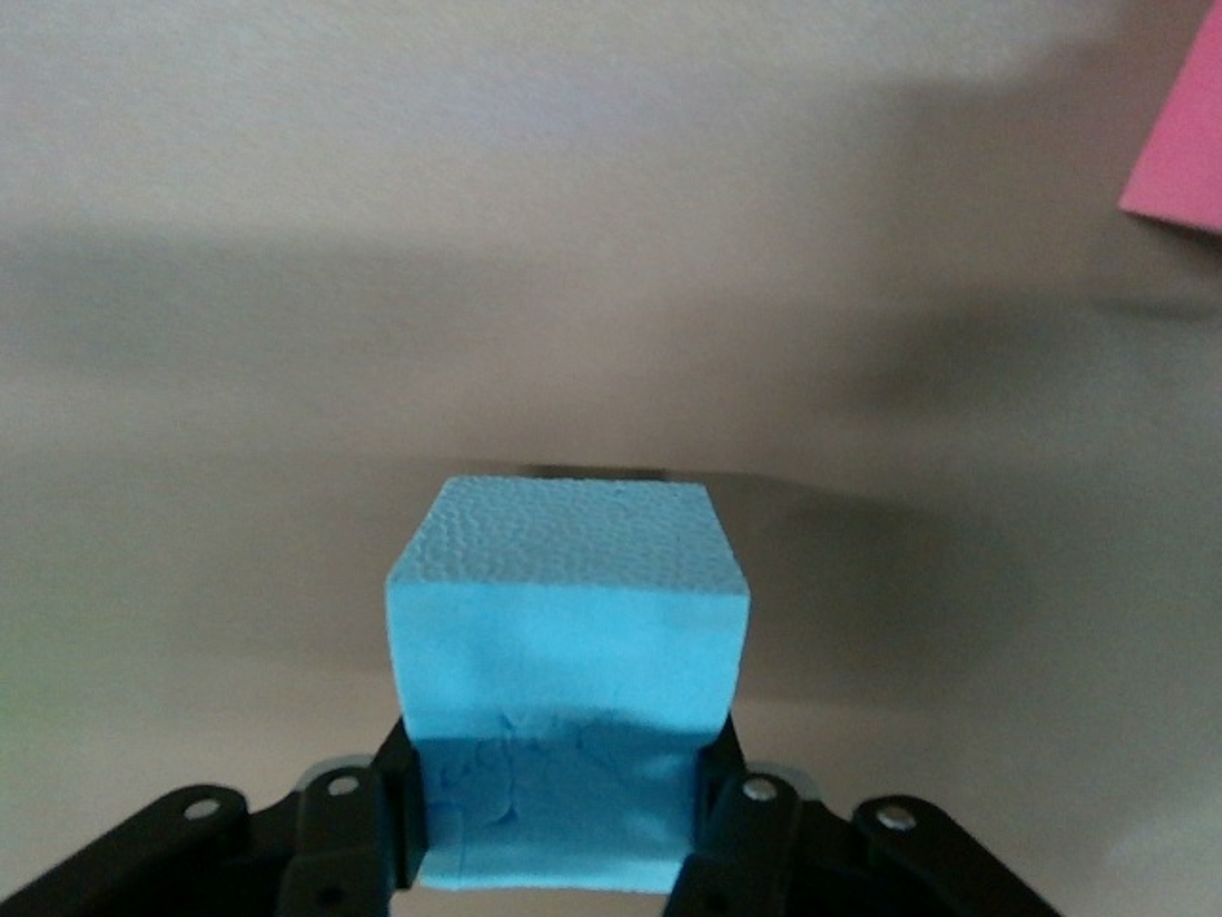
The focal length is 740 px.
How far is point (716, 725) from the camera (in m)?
0.127
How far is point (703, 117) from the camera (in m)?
0.158
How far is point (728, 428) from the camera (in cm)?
18.7
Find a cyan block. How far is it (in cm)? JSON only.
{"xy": [566, 616], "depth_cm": 11.9}
